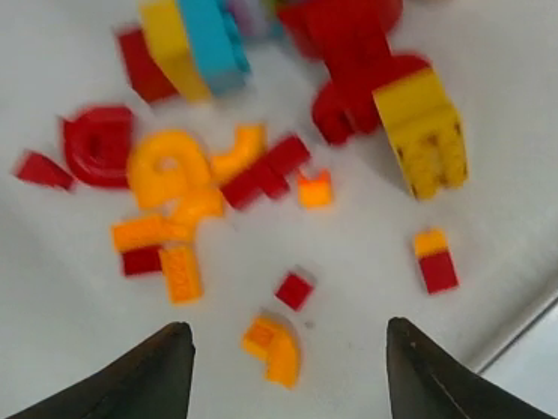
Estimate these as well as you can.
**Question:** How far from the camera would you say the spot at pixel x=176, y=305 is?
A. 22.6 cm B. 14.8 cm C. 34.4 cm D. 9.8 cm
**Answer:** C.

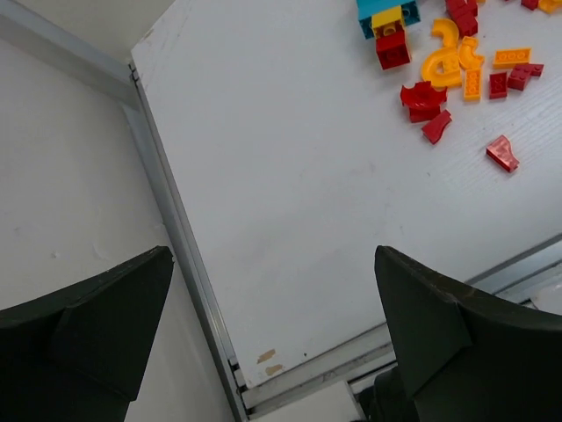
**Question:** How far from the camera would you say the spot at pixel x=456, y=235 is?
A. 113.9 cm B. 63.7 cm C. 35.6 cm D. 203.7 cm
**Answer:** C.

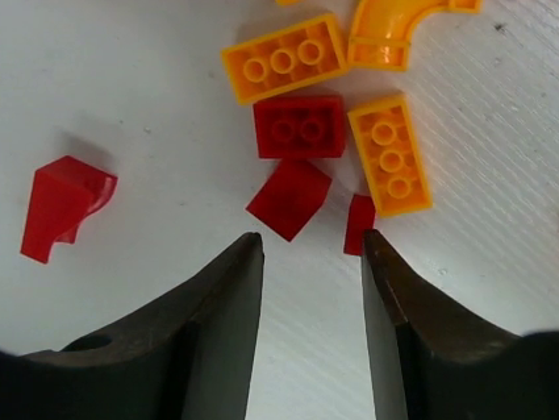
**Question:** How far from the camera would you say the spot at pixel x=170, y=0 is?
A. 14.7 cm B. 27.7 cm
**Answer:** A.

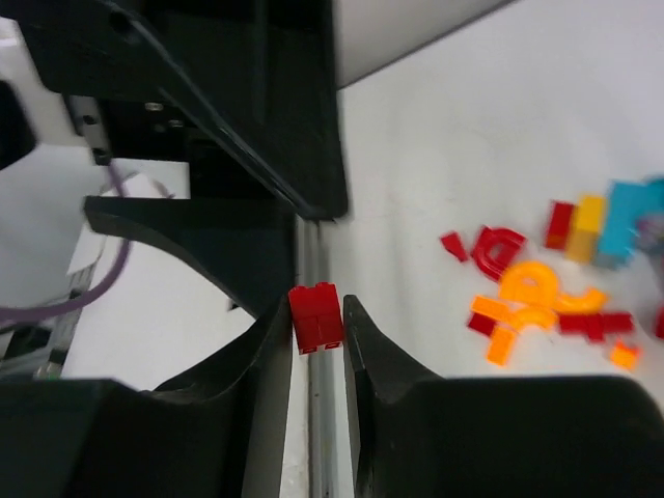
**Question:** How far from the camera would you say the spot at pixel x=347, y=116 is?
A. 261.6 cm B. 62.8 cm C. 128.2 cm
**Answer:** B.

